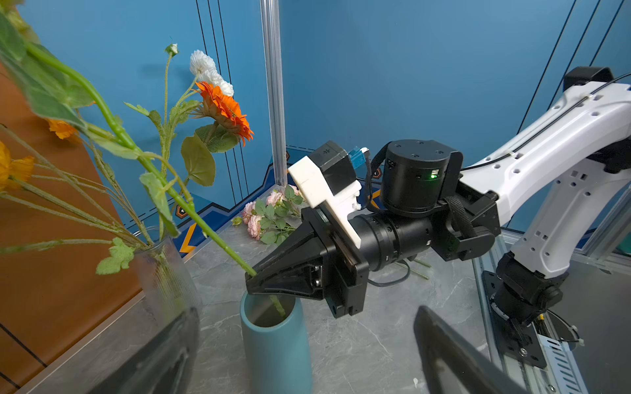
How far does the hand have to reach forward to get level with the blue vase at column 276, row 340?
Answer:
About 3.6 inches.
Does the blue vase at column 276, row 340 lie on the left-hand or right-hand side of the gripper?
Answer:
Left, judging by the image.
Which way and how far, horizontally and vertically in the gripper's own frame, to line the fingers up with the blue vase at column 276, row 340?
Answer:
It's 1.3 inches to the left and 6.4 inches down.
